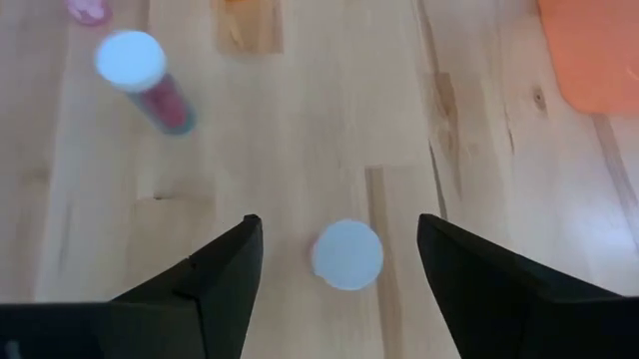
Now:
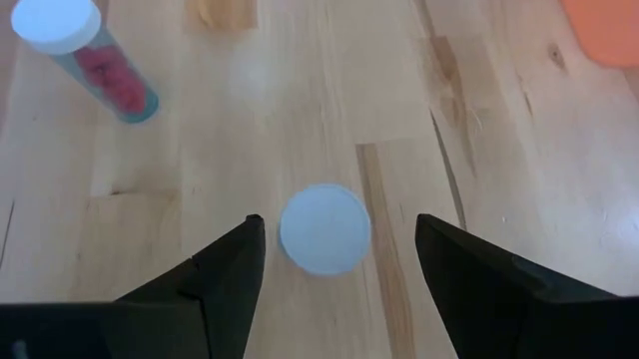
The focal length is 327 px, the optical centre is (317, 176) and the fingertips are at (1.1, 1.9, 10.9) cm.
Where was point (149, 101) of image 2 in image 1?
[189, 118]
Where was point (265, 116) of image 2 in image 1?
[287, 135]
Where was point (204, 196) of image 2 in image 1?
[234, 205]
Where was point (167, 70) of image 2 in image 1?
[202, 85]
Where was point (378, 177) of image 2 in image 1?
[382, 198]
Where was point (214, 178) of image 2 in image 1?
[243, 189]
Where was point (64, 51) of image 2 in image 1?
[139, 90]
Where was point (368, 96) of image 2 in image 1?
[378, 124]
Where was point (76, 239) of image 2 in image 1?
[125, 237]
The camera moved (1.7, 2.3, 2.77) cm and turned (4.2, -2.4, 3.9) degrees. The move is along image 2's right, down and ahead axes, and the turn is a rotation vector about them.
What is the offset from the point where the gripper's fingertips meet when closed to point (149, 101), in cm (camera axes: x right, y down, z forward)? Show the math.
In image 1: (189, 118)
Lens distortion: small
With the camera's turn undone = (189, 118) rotated by (-4.2, 2.4, -3.9) degrees = (203, 151)
Disparity in x = 203 - 149 = 54 px
Pixels from centre = 203 - 317 = -114 px
Depth = (focal length × move right - pixels from centre × move ahead) / disparity = (327 × 1.7 - (-114) × 2.77) / 54 = (555.9 - (-315.78)) / 54 = 871.68 / 54 = 16.1 cm
Right of the camera = (x - centre x) × depth / focal length = (149 - 317) × 16.1 / 327 = -8.3 cm
Down from the camera = (y - centre y) × depth / focal length = (101 - 176) × 16.1 / 327 = -3.7 cm
Offset = (right, down, depth) - fingertips = (-8.3, -3.7, 16.1) - (1.1, 1.9, 10.9) = (-9.4, -5.6, 5.2) cm
Between the fingers? no
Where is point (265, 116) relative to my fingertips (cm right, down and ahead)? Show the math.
In image 1: (287, 135)
Lens distortion: small
With the camera's turn undone = (287, 135) rotated by (-4.2, 2.4, -3.9) degrees = (299, 161)
Disparity in y = 161 - 116 = 45 px
Pixels from centre = 161 - 176 = -15 px
Depth = (focal length × move down - pixels from centre × move ahead) / disparity = (327 × 2.3 - (-15) × 2.77) / 45 = (752.1 - (-41.55)) / 45 = 793.65 / 45 = 17.6 cm
Right of the camera = (x - centre x) × depth / focal length = (265 - 317) × 17.6 / 327 = -2.8 cm
Down from the camera = (y - centre y) × depth / focal length = (116 - 176) × 17.6 / 327 = -3.2 cm
Offset = (right, down, depth) - fingertips = (-2.8, -3.2, 17.6) - (1.1, 1.9, 10.9) = (-3.9, -5.1, 6.7) cm
Between the fingers? no
